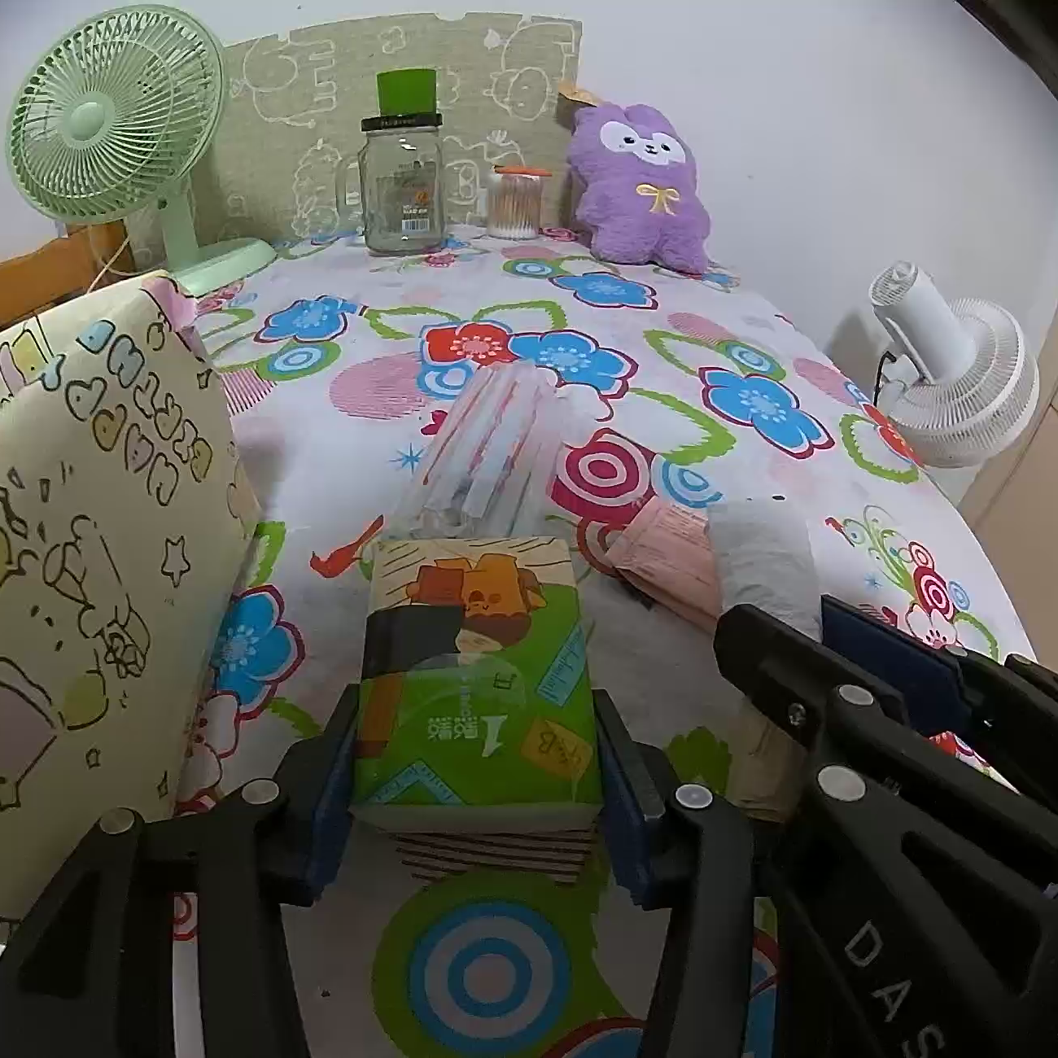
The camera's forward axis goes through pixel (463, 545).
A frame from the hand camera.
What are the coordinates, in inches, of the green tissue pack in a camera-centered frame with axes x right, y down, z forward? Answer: (0.0, 1.0, 4.0)
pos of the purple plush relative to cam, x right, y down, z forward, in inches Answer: (6.0, -12.9, 13.7)
